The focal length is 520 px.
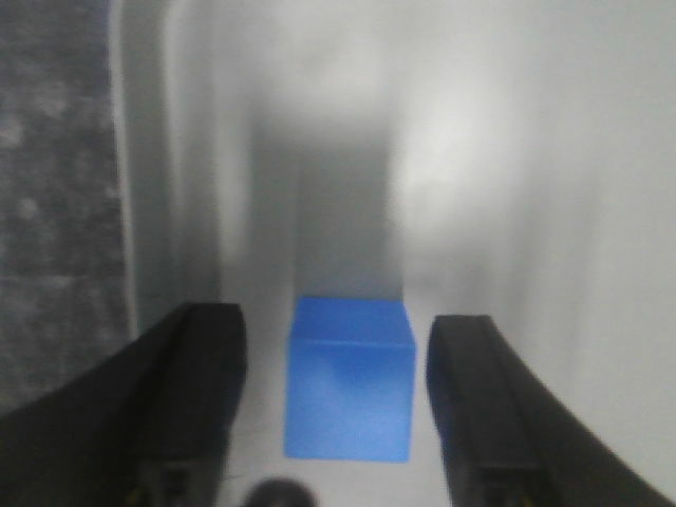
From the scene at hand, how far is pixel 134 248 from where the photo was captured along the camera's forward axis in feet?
0.516

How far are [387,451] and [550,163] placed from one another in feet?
0.323

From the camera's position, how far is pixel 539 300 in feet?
0.563

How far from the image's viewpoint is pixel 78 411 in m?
0.077

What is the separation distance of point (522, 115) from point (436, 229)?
43 mm

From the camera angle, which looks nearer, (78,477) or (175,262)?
(78,477)

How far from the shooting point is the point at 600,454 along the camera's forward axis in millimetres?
76

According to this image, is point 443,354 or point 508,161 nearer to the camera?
point 443,354

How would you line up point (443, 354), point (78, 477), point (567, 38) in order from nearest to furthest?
point (78, 477), point (443, 354), point (567, 38)

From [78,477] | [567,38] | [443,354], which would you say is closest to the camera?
[78,477]

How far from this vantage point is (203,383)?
0.294 feet

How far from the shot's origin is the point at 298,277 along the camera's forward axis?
0.554ft

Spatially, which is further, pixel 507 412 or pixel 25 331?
pixel 25 331

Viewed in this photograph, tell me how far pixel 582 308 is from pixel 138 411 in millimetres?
145

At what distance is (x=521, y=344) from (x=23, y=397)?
0.557 ft

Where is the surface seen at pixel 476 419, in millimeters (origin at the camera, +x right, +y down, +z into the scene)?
(24, 30, 83)

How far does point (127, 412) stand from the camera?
7.8 cm

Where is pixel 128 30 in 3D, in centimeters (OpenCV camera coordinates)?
(-5.4, -5.6, 14.5)

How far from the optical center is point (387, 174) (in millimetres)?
163

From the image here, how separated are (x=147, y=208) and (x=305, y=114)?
0.056 metres

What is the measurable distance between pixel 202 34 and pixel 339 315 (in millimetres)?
92

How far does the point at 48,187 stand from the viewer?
169 millimetres

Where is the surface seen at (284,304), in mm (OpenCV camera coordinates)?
(-13, 24, 170)
